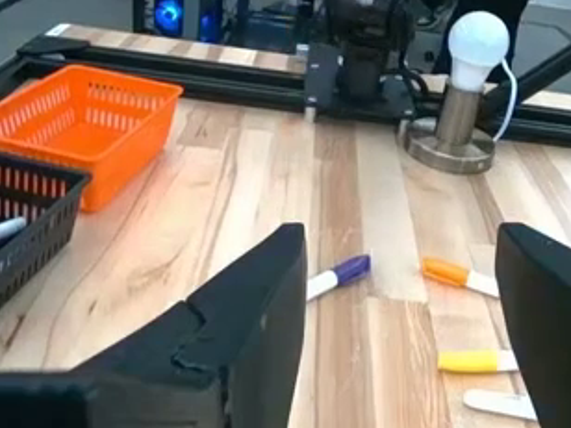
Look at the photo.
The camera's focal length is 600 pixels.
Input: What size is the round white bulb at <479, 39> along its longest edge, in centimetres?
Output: Around 7.5 centimetres.
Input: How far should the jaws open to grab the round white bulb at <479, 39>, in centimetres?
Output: Around 5.1 centimetres.
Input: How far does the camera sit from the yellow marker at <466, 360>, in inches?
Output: Around 14.8 inches.
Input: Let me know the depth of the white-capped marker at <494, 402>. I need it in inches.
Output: Around 13.8 inches.
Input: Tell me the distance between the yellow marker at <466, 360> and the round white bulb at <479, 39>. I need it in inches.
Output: Around 12.2 inches.
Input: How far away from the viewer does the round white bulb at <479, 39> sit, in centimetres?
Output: Around 56.9 centimetres.
